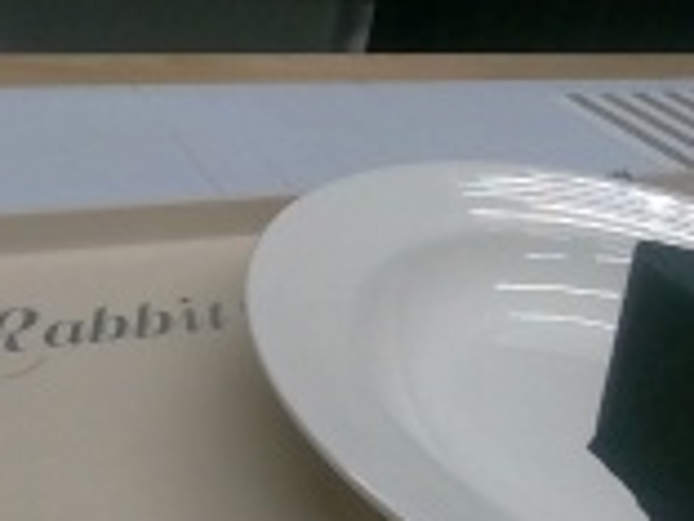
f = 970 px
Guess how far the point at (567, 193) is from the lens. -> 0.338 m
Does the point at (171, 300) appear deeper in the image than the point at (460, 514)? (yes/no) -> yes
Please determine how far apart the point at (491, 322) and the point at (673, 505) are. -> 0.221 m
What's the camera depth reading for the point at (73, 224)? -> 0.304 m
